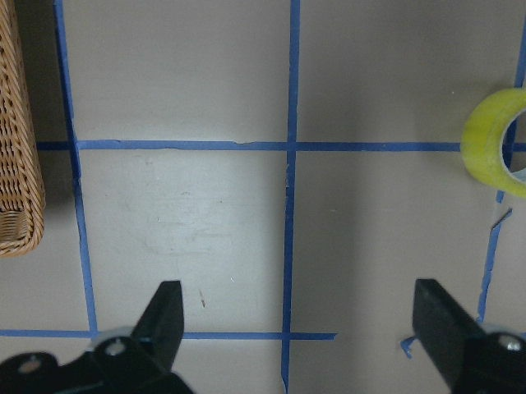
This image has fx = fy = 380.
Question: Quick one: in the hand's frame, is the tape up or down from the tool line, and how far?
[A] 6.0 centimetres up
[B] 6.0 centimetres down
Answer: [A] 6.0 centimetres up

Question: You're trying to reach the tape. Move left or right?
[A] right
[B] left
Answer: [A] right

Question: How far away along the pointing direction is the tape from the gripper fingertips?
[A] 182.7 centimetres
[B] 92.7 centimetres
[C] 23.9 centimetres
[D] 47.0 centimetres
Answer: [C] 23.9 centimetres

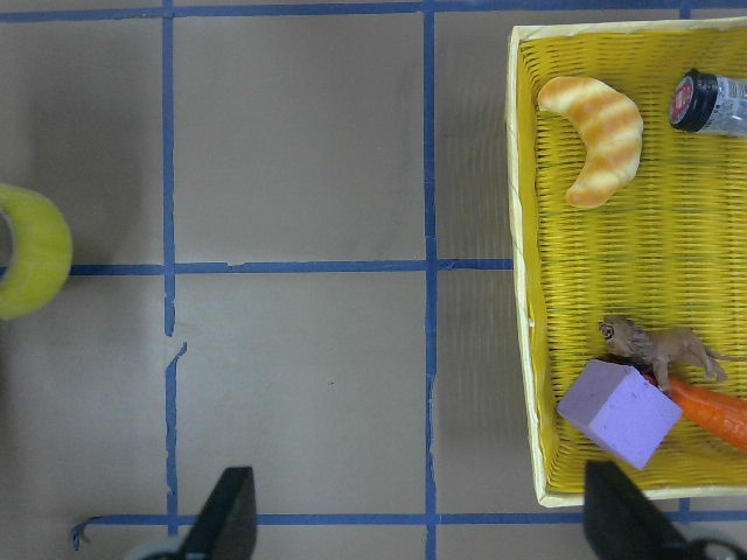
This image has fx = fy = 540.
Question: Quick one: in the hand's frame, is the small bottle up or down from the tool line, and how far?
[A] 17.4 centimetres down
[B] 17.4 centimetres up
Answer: [B] 17.4 centimetres up

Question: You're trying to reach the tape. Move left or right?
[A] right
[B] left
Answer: [B] left

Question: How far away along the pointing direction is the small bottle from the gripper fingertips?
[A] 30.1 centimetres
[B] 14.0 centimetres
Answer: [A] 30.1 centimetres

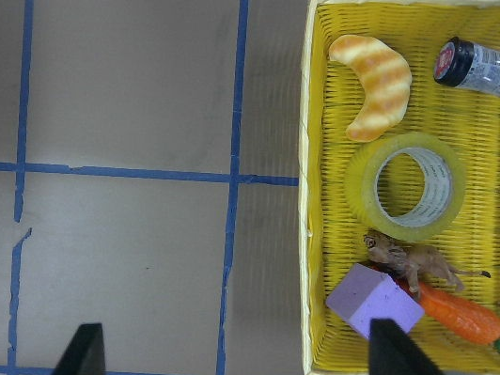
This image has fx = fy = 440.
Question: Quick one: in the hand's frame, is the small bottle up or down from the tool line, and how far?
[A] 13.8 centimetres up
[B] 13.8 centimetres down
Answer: [A] 13.8 centimetres up

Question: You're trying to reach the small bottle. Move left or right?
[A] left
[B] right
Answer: [B] right

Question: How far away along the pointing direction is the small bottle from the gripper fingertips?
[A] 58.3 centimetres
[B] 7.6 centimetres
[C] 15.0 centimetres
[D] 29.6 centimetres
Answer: [D] 29.6 centimetres

